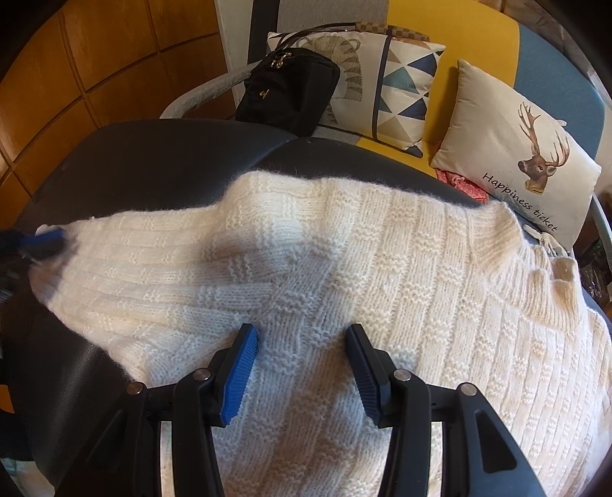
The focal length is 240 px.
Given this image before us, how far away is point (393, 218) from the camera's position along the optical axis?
121 millimetres

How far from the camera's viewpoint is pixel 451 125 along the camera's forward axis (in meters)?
0.397

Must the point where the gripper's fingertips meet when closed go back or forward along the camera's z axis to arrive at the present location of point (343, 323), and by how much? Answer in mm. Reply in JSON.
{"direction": "back", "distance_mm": 23}

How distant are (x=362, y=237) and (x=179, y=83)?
1228 millimetres

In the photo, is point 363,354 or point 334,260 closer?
point 363,354

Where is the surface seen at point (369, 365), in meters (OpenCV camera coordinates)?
(0.025, 0.035, 0.078)

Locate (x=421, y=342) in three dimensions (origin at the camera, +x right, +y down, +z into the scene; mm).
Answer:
(59, 36, 100)

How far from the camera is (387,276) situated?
11.2 cm

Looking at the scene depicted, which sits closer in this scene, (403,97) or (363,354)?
(363,354)

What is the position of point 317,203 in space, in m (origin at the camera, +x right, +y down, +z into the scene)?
(0.010, -0.036, 0.124)

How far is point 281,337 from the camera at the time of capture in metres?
0.106

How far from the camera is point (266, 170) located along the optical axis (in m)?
0.190

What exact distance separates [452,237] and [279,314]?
10.6cm

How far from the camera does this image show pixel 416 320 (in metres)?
0.104

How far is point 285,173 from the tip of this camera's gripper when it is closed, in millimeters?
128

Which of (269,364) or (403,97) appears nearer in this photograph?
(269,364)

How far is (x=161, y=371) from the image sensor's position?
0.323 ft

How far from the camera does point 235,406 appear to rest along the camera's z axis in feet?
0.232

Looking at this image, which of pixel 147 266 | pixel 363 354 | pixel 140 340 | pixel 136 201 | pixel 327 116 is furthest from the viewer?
pixel 327 116

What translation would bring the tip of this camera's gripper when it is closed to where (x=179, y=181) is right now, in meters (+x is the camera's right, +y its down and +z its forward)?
(-0.116, -0.120, 0.064)

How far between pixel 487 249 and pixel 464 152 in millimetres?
469

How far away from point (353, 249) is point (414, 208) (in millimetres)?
47

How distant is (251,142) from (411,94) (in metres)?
0.437

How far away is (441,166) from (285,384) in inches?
23.08

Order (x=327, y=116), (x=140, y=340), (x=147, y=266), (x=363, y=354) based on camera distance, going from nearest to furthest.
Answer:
(x=363, y=354), (x=140, y=340), (x=147, y=266), (x=327, y=116)

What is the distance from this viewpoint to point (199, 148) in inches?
8.77

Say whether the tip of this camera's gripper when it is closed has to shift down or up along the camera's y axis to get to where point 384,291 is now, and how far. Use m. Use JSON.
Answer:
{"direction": "up", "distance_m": 0.025}
